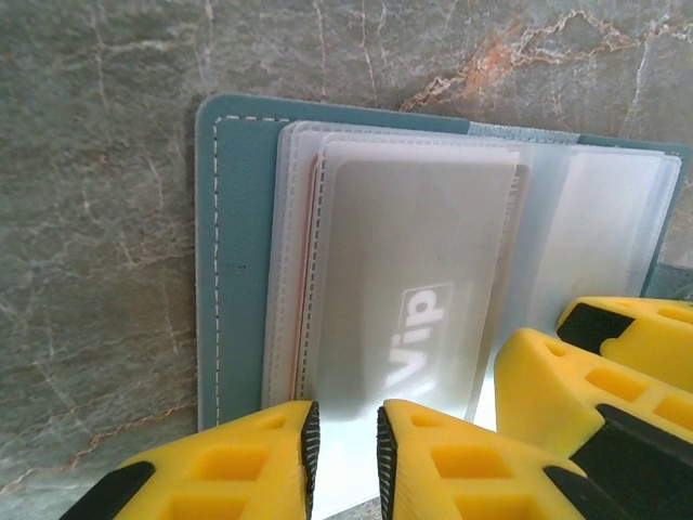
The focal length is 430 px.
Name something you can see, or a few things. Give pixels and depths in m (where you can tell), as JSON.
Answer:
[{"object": "clear sleeve", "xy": [379, 184]}, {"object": "card holder", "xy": [233, 271], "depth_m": 0.080}, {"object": "pale card", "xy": [417, 282], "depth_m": 0.095}]

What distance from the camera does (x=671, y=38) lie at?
127 millimetres

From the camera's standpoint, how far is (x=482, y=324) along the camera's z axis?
0.368 feet

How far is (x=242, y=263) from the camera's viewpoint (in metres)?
0.080

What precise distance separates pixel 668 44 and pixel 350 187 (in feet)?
0.392

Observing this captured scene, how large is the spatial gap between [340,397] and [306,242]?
0.038 meters

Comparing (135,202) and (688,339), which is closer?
(135,202)

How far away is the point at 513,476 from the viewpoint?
6.1 cm

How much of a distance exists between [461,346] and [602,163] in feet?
0.210

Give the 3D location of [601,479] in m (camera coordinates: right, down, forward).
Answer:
(0.049, 0.041, 0.079)

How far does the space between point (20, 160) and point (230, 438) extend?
2.13 inches

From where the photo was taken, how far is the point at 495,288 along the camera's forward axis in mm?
110

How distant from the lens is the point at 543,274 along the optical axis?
120 mm

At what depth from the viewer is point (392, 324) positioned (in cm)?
9.5

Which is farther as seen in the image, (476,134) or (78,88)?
(476,134)

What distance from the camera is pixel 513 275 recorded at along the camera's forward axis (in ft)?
0.371

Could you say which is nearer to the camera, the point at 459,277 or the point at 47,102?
the point at 47,102

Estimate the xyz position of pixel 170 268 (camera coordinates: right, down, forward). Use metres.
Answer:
(-0.031, 0.001, 0.078)
